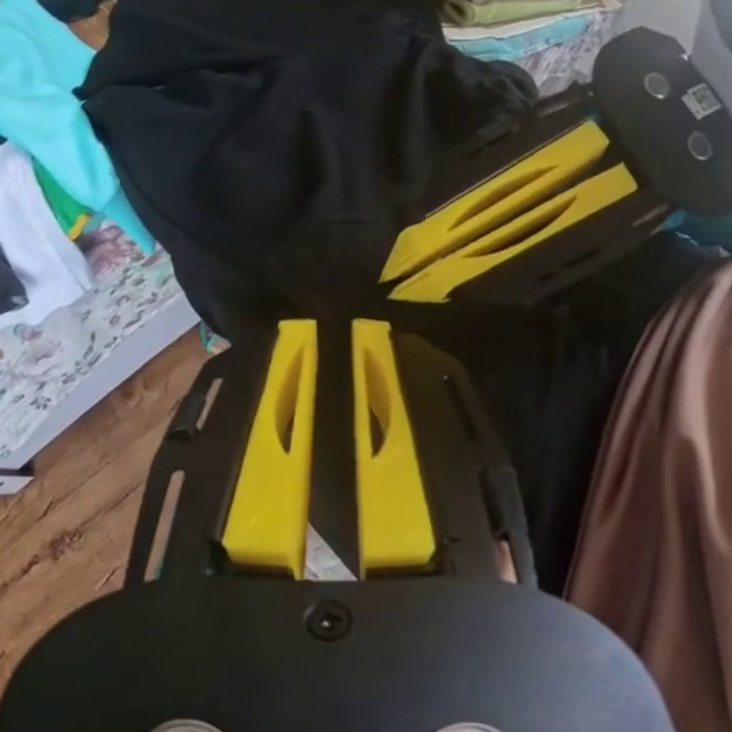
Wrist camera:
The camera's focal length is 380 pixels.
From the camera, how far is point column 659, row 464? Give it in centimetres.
17.4 centimetres
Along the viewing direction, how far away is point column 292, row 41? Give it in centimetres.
36.8 centimetres
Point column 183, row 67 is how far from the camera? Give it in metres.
0.317 metres
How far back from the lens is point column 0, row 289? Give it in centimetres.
24.1 centimetres
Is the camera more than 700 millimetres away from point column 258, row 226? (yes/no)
No
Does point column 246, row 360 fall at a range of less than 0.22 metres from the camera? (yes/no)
Yes
